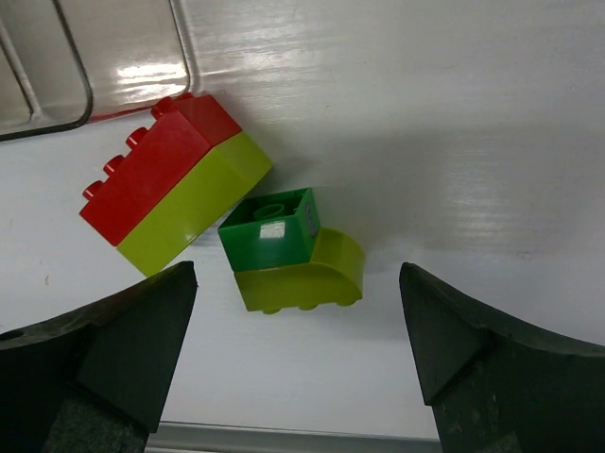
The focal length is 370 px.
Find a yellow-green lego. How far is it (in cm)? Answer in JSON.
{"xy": [236, 164], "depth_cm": 12.8}
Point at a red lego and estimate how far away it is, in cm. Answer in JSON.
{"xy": [192, 125], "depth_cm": 12.2}
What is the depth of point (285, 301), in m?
0.145
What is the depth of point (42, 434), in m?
0.069
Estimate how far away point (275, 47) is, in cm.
13.7
